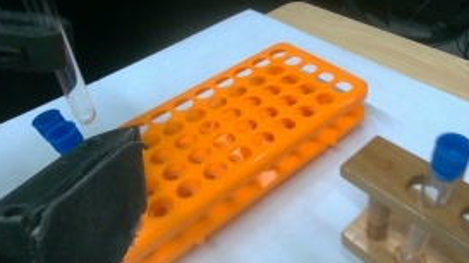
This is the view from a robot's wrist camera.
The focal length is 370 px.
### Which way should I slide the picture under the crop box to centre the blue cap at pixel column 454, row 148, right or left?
left

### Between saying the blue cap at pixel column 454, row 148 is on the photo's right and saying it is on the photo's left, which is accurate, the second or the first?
the first

